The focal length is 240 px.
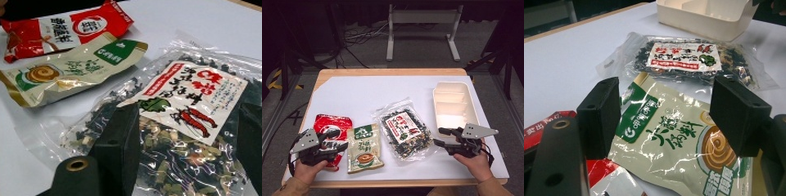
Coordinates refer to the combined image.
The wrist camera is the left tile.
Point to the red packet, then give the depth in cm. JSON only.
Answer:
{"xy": [65, 29], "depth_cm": 46.6}

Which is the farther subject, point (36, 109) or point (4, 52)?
point (4, 52)

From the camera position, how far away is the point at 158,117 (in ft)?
0.71

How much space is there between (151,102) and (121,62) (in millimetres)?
116

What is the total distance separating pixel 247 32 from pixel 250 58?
10.6 centimetres

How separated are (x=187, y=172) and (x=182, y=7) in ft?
1.46

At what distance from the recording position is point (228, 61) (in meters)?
0.31

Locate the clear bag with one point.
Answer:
(183, 121)

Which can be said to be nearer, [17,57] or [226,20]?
[17,57]

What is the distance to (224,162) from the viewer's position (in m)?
0.18

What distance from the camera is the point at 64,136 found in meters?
0.23

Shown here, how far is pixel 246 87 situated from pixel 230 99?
0.115ft

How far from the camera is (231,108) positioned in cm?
22.6

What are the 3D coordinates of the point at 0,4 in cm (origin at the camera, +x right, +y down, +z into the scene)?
(-19.1, -13.9, 39.2)

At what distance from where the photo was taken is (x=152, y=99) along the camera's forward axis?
244mm

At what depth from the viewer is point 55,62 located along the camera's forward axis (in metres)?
0.36

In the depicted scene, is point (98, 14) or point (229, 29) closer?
point (229, 29)

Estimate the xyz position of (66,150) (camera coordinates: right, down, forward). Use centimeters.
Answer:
(-5.5, 4.6, 21.7)

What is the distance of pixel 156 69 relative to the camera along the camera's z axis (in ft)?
1.01
